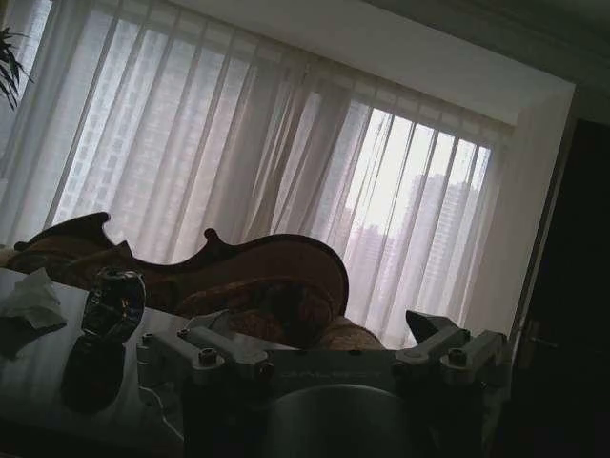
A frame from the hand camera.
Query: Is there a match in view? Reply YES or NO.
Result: NO.
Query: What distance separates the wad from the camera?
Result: 0.50 m.
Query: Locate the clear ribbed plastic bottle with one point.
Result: Not found.
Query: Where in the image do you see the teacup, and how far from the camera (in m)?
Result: Not in frame.
